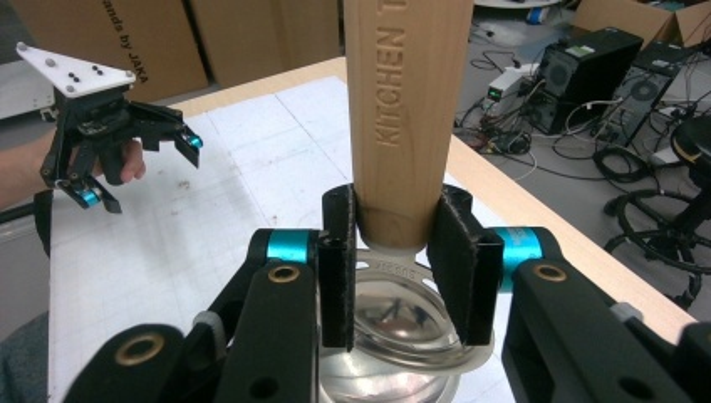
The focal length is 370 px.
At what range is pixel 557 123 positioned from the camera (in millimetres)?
1618

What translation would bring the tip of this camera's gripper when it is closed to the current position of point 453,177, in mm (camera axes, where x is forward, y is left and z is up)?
(415, -134, 41)

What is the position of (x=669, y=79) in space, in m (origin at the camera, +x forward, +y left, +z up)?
(1.370, -1.192, 0.459)

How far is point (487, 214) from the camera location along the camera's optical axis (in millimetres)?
466

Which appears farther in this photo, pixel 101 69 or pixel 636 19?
pixel 636 19

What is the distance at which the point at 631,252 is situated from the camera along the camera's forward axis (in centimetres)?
122.7

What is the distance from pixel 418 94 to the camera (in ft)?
0.250

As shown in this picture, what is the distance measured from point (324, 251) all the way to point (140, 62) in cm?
208.9

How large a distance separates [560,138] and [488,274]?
1866mm

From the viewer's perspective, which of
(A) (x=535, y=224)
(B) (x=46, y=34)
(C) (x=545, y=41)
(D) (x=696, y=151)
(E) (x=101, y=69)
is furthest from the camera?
(C) (x=545, y=41)

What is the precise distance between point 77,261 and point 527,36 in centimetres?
278.9

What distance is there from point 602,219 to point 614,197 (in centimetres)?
14.3

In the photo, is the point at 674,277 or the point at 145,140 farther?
the point at 674,277

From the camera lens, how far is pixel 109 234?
18.14 inches

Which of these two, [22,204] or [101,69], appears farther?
[22,204]

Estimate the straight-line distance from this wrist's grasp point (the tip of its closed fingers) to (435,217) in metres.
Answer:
0.017

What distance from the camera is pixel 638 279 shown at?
0.400 m

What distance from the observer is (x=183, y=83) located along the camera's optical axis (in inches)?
75.27

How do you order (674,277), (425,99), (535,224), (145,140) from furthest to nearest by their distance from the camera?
(674,277) > (535,224) > (145,140) > (425,99)

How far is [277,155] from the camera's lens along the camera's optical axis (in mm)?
564

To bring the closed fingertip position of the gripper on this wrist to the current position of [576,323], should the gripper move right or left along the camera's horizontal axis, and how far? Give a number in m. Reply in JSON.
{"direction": "right", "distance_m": 0.024}

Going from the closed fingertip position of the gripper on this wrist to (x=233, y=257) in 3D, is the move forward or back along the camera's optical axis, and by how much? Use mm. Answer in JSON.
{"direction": "forward", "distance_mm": 319}

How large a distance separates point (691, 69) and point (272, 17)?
7.455 ft

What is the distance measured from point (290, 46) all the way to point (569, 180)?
5.062 ft

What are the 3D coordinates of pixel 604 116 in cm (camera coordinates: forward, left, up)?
(155.5, -107.3, 36.2)

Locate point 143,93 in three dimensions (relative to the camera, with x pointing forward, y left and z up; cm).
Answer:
(184.2, 107.7, 54.8)

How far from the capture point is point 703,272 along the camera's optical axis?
1.040 meters
